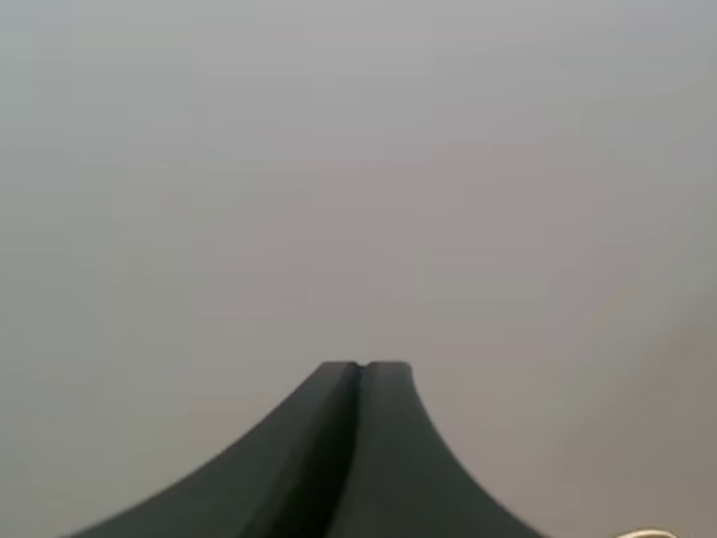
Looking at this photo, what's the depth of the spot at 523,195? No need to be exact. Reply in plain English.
It's about 462 millimeters away.
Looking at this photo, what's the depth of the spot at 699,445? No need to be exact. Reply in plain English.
It's about 472 millimeters away.
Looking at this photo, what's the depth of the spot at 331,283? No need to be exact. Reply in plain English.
It's about 494 millimeters away.
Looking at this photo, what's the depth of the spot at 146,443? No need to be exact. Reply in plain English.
It's about 538 millimeters away.
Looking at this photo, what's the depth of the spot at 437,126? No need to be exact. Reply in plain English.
It's about 463 millimeters away.
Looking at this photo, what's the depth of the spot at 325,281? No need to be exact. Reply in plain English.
It's about 494 millimeters away.
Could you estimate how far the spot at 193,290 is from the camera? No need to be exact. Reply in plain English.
It's 511 millimeters away.
